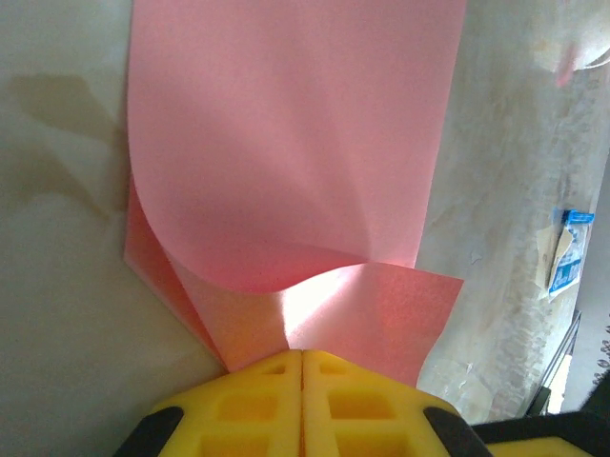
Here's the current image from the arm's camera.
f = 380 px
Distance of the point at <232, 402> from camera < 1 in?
no
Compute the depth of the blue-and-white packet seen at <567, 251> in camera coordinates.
~13.7 in
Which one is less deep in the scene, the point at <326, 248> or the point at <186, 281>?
the point at <186, 281>
